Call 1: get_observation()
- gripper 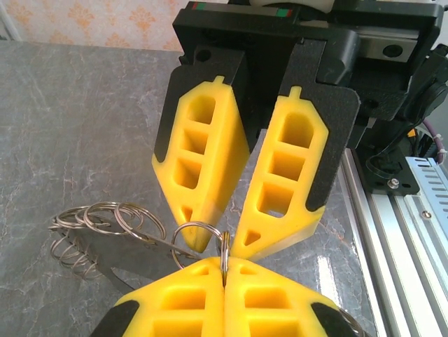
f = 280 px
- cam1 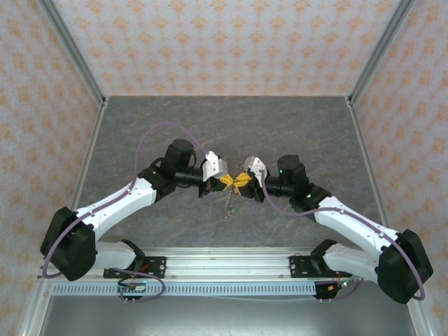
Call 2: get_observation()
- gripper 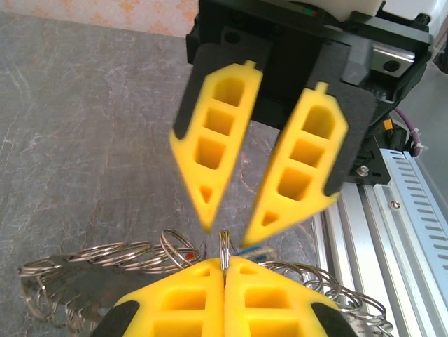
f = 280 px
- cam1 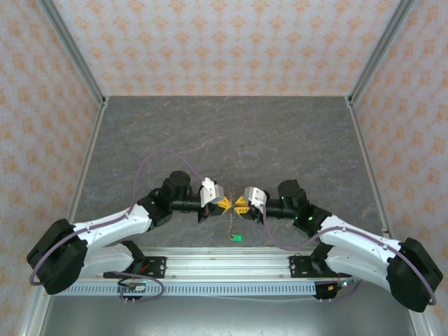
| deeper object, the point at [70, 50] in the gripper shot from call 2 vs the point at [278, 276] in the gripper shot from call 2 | the point at [70, 50] in the gripper shot from call 2 |
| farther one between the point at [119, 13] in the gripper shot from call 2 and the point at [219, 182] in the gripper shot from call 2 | the point at [119, 13] in the gripper shot from call 2 |
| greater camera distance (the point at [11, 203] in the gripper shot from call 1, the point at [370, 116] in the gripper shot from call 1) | the point at [11, 203] in the gripper shot from call 1 |
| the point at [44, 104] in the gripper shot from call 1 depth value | 45.9 cm |
